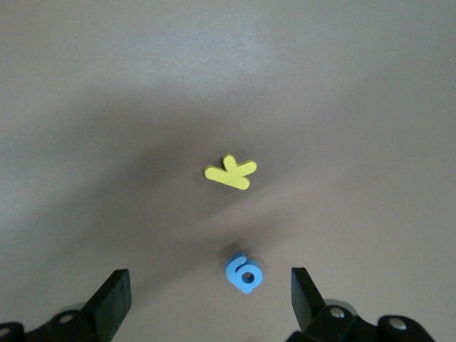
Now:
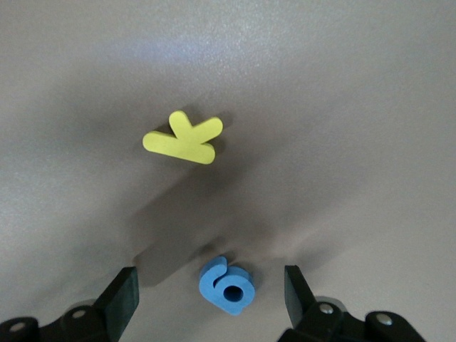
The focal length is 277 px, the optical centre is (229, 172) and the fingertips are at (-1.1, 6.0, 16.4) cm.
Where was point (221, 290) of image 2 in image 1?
[240, 275]
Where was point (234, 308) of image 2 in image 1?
[246, 288]
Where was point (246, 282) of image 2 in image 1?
[257, 270]
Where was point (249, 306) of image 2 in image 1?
[258, 287]
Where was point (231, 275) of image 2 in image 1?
[248, 264]
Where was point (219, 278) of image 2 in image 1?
[240, 266]
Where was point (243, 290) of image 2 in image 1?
[255, 275]
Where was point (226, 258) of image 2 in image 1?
[244, 253]
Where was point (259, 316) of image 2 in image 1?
[262, 296]
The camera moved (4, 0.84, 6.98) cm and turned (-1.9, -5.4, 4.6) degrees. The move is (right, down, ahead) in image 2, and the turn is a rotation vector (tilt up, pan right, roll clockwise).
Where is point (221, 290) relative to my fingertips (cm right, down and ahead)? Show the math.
Match in image 1: (240, 275)
Lens distortion: small
With the camera's turn undone = (240, 275) rotated by (1.9, 5.4, -4.6) degrees = (274, 263)
Shift in x = 274 − 221 = 53 px
Pixels from centre = 274 − 229 = 45 px
Depth = (focal length × move right − pixels from centre × move ahead) / shift = (277 × 4 − 45 × 6.98) / 53 = (1108 − 314.1) / 53 = 793.9 / 53 = 15.0 cm
Right of the camera = (x − centre x) × depth / focal length = (221 − 229) × 15.0 / 277 = -0.4 cm
Down from the camera = (y − centre y) × depth / focal length = (290 − 172) × 15.0 / 277 = 6.4 cm
From the fingertips = (right, down, depth) − fingertips = (-0.4, 6.4, 15.0) − (-1.1, 6.0, 16.4) = (0.7, 0.4, -1.4) cm
Would the fingertips close on that exact spot? yes
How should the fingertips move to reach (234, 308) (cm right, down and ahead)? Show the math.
Match in image 1: (246, 288)
Lens distortion: small
With the camera's turn undone = (246, 288) rotated by (1.9, 5.4, -4.6) degrees = (281, 276)
Shift in x = 281 − 234 = 47 px
Pixels from centre = 281 − 229 = 52 px
Depth = (focal length × move right − pixels from centre × move ahead) / shift = (277 × 4 − 52 × 6.98) / 47 = (1108 − 362.96) / 47 = 745.04 / 47 = 15.9 cm
Right of the camera = (x − centre x) × depth / focal length = (234 − 229) × 15.9 / 277 = 0.3 cm
Down from the camera = (y − centre y) × depth / focal length = (308 − 172) × 15.9 / 277 = 7.8 cm
From the fingertips = (right, down, depth) − fingertips = (0.3, 7.8, 15.9) − (-1.1, 6.0, 16.4) = (1.4, 1.8, -0.5) cm
Would the fingertips close on that exact spot? no
